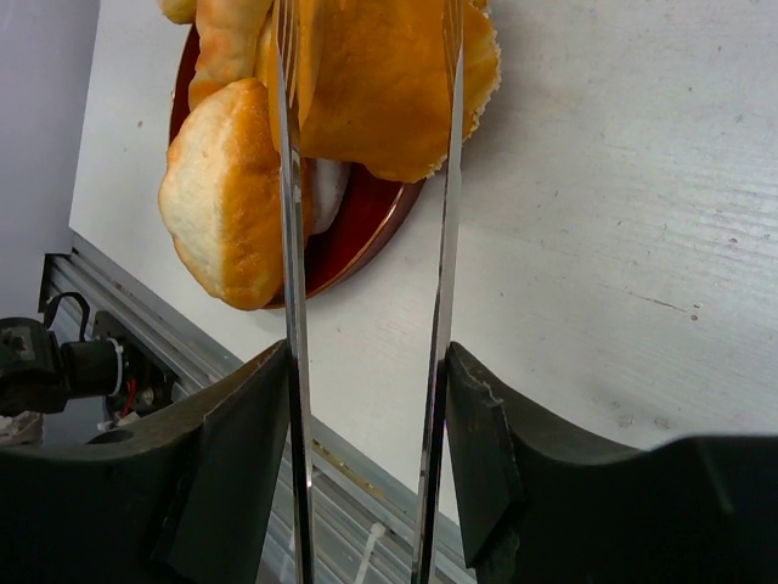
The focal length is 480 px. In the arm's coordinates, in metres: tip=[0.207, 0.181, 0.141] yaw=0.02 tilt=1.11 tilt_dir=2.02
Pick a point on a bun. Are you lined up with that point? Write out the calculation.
Bun: at (220, 195)
Spot straight below the gripper: (533, 346)
Gap right in the picture ~ -0.138 m
Gap up in the picture ~ 0.081 m
Picture right, in the arm's axes = (cos(yaw), sin(yaw)) = (cos(0.02), sin(0.02)) = (1.000, 0.020)
Picture up, in the arm's axes = (-sin(yaw), cos(yaw)) = (-0.020, 1.000)
Move = gap right * picture right + gap up * picture up = -0.138 * (1.000, 0.020) + 0.081 * (-0.020, 1.000) = (-0.140, 0.078) m
Target = tip + move = (0.207, 0.181) + (-0.140, 0.078) = (0.067, 0.259) m
Distance to move = sqrt((-0.140)**2 + 0.078**2) = 0.160 m
Lined up (within 0.02 m)? 0.160 >= 0.02, so no
